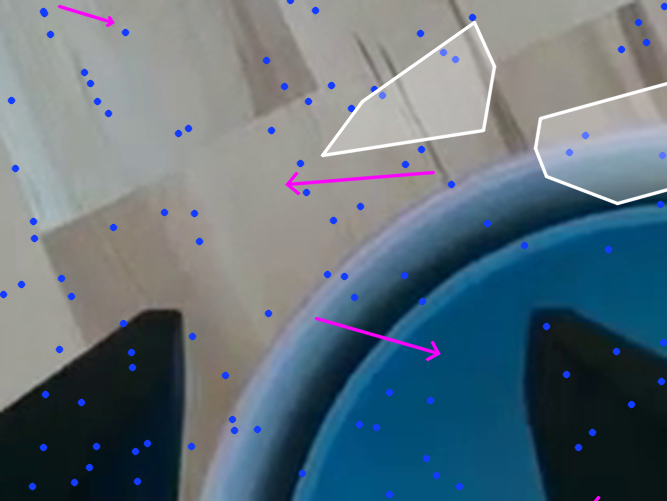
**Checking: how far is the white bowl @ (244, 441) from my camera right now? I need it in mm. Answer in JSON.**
{"value_mm": 198}

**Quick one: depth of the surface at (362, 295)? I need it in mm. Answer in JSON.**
{"value_mm": 198}

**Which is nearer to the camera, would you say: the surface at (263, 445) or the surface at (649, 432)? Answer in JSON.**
{"value": "surface at (649, 432)"}

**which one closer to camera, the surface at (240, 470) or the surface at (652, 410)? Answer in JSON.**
{"value": "surface at (652, 410)"}

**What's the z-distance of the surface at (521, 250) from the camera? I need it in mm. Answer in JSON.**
{"value_mm": 197}

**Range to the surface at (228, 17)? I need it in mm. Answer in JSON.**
{"value_mm": 287}

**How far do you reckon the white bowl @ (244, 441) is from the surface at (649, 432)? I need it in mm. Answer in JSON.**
{"value_mm": 125}

